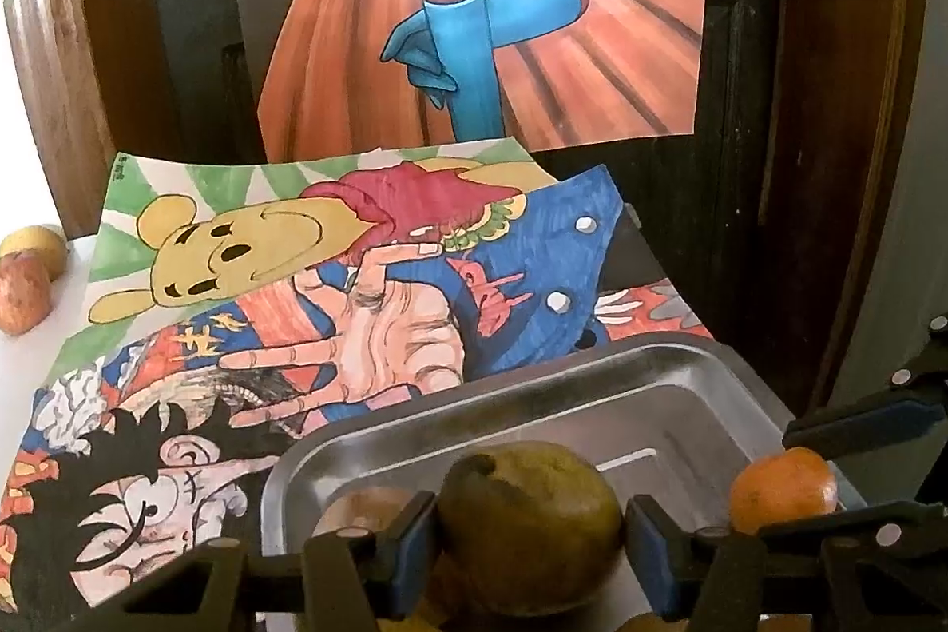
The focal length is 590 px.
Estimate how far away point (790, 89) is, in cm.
74.9
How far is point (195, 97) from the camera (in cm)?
56.5
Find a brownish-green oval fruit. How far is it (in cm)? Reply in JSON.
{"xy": [529, 517], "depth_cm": 13.2}
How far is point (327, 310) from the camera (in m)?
0.290
